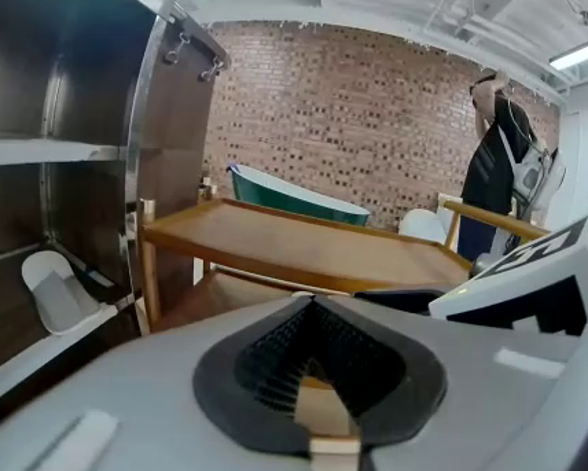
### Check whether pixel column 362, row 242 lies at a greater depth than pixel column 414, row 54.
Nope.

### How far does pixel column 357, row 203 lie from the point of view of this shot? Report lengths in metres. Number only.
2.17

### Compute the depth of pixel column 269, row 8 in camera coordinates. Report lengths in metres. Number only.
1.59

